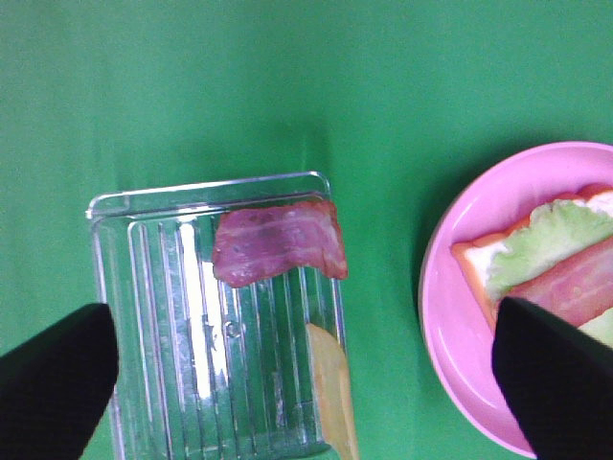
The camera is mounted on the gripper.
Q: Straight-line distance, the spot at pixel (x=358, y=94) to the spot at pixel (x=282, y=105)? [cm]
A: 5.3
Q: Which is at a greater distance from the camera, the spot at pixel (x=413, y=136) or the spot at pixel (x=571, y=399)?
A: spot at pixel (x=413, y=136)
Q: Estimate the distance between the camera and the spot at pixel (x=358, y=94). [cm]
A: 32.2
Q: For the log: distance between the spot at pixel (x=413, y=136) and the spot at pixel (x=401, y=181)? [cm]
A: 3.2
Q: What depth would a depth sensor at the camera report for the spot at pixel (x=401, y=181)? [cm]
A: 32.5
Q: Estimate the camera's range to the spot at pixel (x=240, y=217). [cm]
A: 30.7
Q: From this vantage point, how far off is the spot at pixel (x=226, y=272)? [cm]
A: 30.3
